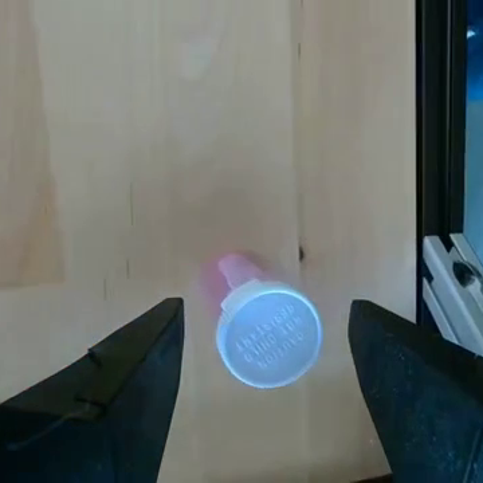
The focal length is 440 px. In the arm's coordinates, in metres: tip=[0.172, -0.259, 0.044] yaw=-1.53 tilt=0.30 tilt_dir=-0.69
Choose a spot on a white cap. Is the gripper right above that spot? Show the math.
White cap: at (269, 329)
Where the gripper would land: (268, 314)
Offset right in the picture ~ 0.000 m
Offset up in the picture ~ -0.004 m
Picture right, in the arm's axes = (cos(yaw), sin(yaw)) = (cos(-1.53), sin(-1.53)) = (0.041, -0.999)
Picture up, in the arm's axes = (-sin(yaw), cos(yaw)) = (0.999, 0.041)
Move = offset right * picture right + offset up * picture up = 0.000 * (0.041, -0.999) + (-0.004) * (0.999, 0.041) = (-0.004, 0.000) m
Target = tip + move = (0.172, -0.259) + (-0.004, 0.000) = (0.168, -0.259) m
Distance to move = sqrt((-0.004)**2 + 0.000**2) = 0.004 m
Lined up (within 0.02 m)? 0.004 < 0.02, so yes
